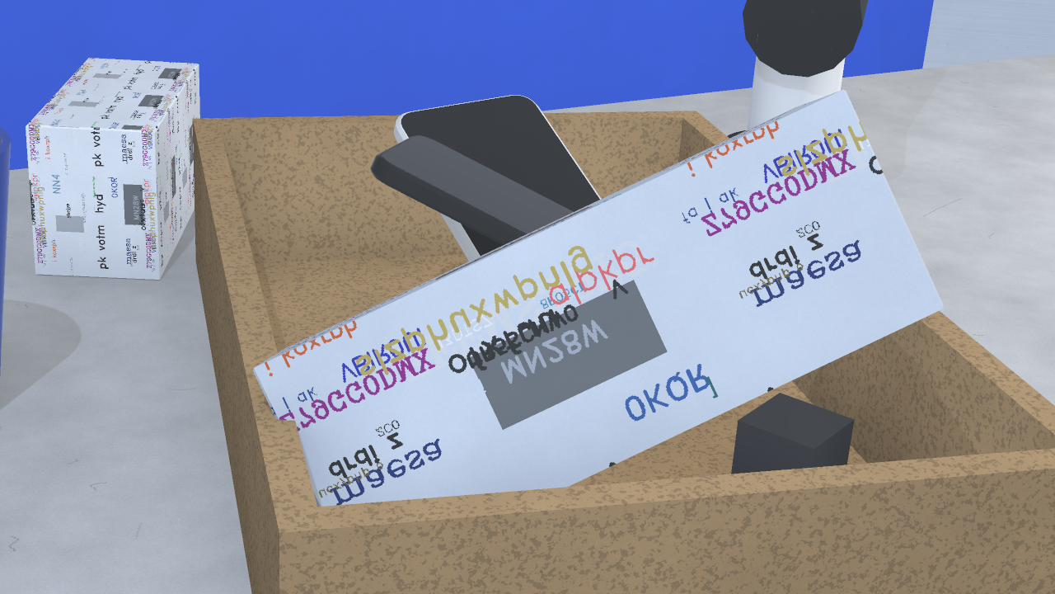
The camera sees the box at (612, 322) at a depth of 47.4 centimetres.
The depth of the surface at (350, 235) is 78.1 centimetres.
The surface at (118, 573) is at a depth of 52.2 centimetres.
